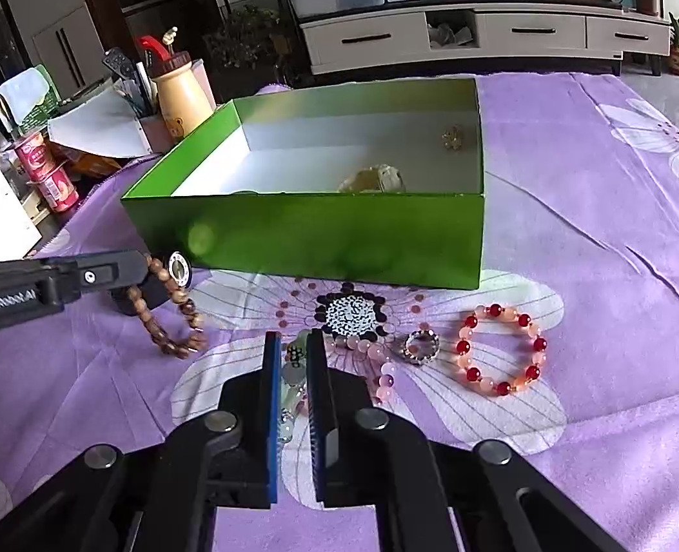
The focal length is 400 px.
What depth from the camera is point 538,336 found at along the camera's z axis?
21.2 centimetres

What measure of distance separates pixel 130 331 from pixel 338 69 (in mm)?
1836

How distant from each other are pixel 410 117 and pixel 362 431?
14.34 inches

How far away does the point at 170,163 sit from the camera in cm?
33.6

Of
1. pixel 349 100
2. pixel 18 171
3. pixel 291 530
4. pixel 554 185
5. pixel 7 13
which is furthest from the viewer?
pixel 7 13

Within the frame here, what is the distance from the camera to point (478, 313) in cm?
23.4

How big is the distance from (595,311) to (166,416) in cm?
27.6

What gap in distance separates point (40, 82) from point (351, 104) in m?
0.62

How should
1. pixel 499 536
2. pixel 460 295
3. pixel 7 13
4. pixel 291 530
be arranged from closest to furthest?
pixel 499 536
pixel 291 530
pixel 460 295
pixel 7 13

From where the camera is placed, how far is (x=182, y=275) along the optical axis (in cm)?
30.0

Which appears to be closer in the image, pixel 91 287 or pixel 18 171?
pixel 91 287

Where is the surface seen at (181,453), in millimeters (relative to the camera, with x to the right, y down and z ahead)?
(-28, 33, 63)

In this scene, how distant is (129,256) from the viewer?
7.40 inches

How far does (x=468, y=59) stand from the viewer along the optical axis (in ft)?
5.47

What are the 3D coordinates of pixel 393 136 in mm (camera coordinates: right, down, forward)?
(59, -145, 397)

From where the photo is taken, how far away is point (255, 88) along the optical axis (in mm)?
1707

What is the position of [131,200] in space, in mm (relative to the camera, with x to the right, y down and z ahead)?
(-165, -58, 281)

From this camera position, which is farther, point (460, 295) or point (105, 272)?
point (460, 295)

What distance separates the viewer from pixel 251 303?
27.9cm

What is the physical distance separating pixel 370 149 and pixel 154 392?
12.36 inches

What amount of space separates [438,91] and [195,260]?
276 mm

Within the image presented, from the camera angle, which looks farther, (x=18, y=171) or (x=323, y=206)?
(x=18, y=171)

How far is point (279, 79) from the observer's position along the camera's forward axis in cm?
168.1
